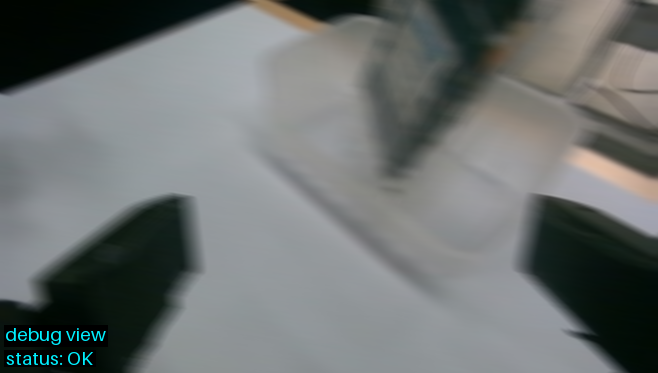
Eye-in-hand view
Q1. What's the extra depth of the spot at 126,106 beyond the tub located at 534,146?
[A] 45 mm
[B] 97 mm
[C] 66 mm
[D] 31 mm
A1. [B]

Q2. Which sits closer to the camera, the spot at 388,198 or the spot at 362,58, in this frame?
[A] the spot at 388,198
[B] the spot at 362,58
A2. [A]

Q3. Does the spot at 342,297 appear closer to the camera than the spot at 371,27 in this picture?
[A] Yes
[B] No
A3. [A]

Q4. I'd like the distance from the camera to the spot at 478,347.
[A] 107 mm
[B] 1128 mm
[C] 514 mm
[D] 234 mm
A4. [D]

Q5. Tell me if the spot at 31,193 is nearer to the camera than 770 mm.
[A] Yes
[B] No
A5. [A]

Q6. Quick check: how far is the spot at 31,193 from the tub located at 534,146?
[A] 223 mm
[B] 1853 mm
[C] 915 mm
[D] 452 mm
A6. [D]

